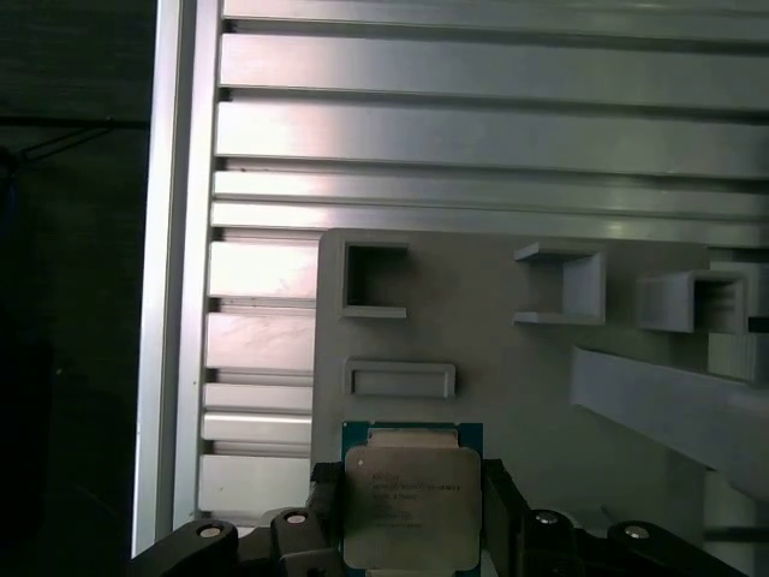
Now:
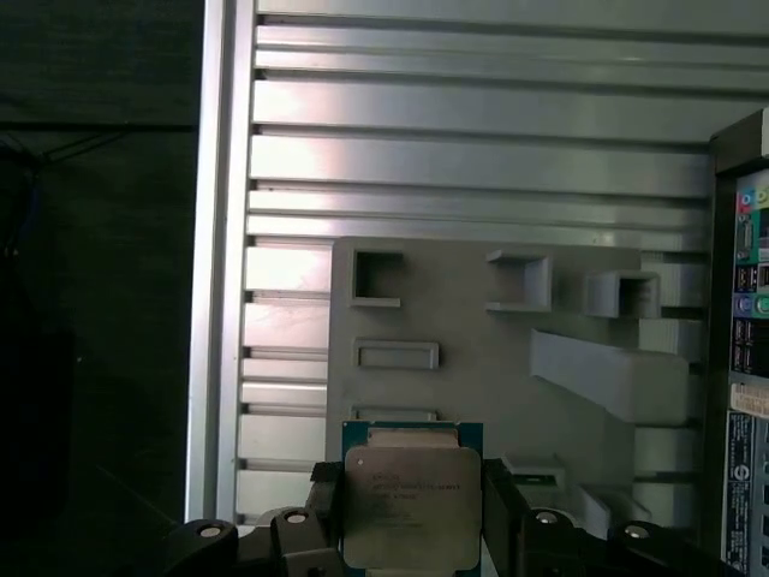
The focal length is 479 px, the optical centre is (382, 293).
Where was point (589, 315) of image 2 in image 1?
[646, 329]
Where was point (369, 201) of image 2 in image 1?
[366, 184]
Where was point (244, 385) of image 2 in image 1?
[207, 417]
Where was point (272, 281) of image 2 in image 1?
[243, 285]
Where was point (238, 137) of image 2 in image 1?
[201, 104]
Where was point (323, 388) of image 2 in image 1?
[307, 421]
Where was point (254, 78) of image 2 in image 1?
[221, 31]
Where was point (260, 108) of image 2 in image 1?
[228, 68]
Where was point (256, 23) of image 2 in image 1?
out of view
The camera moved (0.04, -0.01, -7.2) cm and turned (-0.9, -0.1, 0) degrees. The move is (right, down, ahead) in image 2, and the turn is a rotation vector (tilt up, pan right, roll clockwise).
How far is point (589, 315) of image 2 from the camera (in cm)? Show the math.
In image 1: (646, 329)
Lens distortion: small
Without the rotation = (646, 329) rotated by (0.9, 0.1, 0) degrees = (647, 321)
Parallax in x = 647 - 589 = 58 px
Pixels from centre = 647 - 382 = 265 px
Depth = (focal length * move right - pixels from centre * move ahead) / parallax = (479 * 0.04 - 265 * (-7.2)) / 58 = (19.16 - (-1908)) / 58 = 1927.16 / 58 = 33.2 cm
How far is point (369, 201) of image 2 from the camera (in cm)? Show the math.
In image 1: (366, 184)
Lens distortion: small
Without the rotation = (366, 184) rotated by (0.9, 0.1, 0) degrees = (367, 176)
Parallax in y = 176 - 201 = -25 px
Pixels from centre = 176 - 293 = -117 px
Depth = (focal length * move down - pixels from centre * move ahead) / parallax = (479 * (-0.01) - (-117) * (-7.2)) / (-25) = (-4.79 - 842.4) / (-25) = -847.19 / (-25) = 33.9 cm
